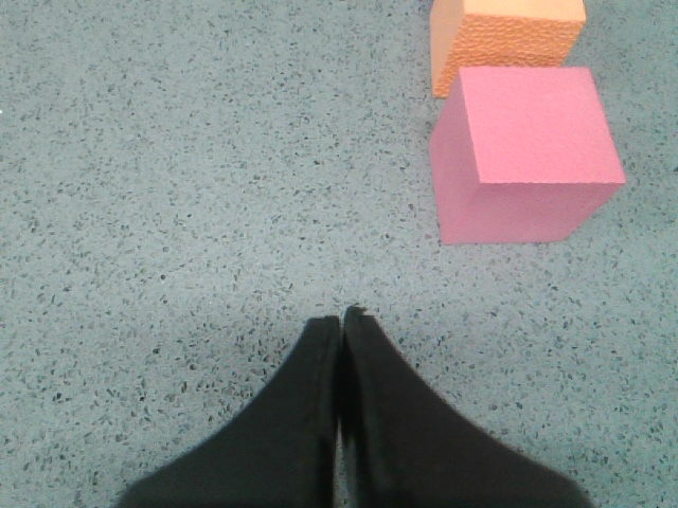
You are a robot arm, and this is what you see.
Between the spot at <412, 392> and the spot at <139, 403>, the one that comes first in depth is the spot at <412, 392>.
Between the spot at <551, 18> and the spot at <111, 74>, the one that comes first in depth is the spot at <551, 18>.
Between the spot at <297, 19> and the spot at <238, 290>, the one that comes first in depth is the spot at <238, 290>.
